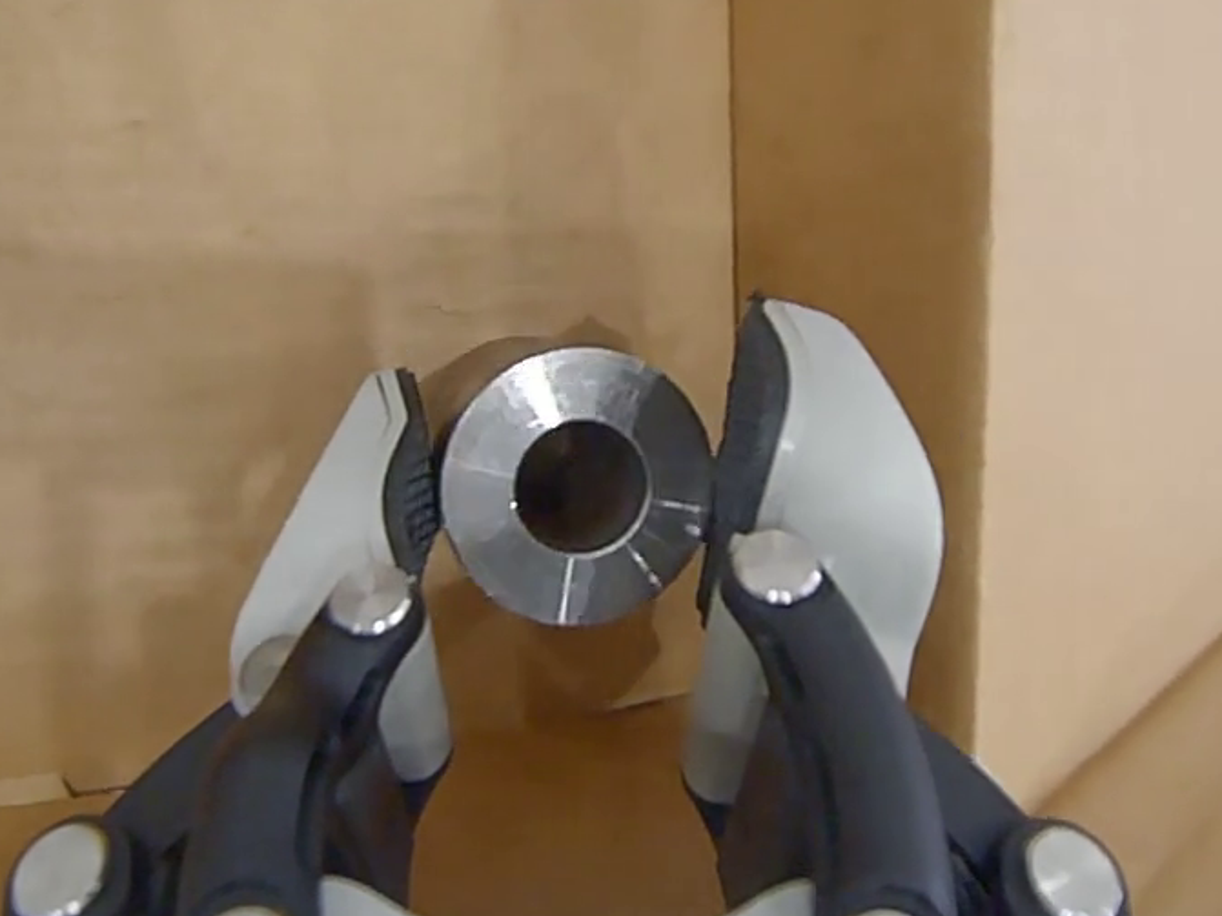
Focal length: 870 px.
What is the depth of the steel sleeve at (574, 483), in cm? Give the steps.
Physical span ≈ 3.7 cm
Endpoints: (574, 348), (574, 627)
Apparent span = 627 - 348 = 279 px
Depth = focal length · physical span / apparent span = 870 · 3.7 / 279 = 11.5 cm
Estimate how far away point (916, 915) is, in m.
0.060
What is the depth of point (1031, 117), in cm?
11.6
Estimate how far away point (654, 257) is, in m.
0.170
